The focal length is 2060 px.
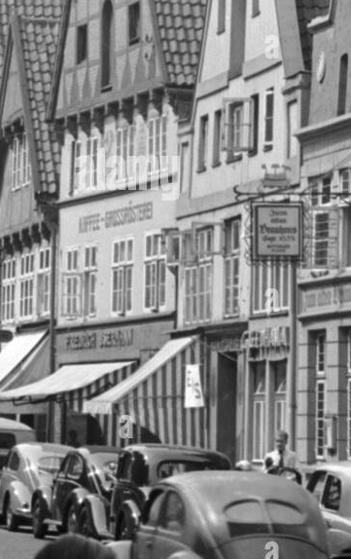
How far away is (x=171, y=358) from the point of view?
1877 inches

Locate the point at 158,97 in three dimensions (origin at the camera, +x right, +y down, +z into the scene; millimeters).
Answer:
(-415, -4562, 51864)

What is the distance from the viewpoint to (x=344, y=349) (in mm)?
38449

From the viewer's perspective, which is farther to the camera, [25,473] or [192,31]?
[192,31]

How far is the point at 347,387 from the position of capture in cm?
3834

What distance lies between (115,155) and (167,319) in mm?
6635

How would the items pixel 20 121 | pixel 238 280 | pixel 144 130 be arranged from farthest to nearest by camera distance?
pixel 20 121
pixel 144 130
pixel 238 280

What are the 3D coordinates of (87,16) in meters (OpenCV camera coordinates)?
(-2.42, -7.28, 56.93)

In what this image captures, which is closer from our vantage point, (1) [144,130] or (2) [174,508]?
(2) [174,508]

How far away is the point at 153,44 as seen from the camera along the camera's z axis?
170ft

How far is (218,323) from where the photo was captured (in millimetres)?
45832

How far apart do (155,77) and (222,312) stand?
8.23m

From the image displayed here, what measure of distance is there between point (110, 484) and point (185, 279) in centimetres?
1802

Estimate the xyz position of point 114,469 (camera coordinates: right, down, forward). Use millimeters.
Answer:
(-951, 2947, 32116)

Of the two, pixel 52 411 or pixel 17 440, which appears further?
pixel 52 411

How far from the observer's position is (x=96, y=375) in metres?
53.0

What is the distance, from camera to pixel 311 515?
679 inches

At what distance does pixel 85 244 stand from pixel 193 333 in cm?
1063

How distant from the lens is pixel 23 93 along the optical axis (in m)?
63.4

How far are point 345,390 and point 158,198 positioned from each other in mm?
14543

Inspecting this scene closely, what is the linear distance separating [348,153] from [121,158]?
17.2 meters

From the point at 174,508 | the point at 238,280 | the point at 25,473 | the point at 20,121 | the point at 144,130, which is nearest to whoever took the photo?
the point at 174,508

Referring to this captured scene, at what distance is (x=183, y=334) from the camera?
161 feet
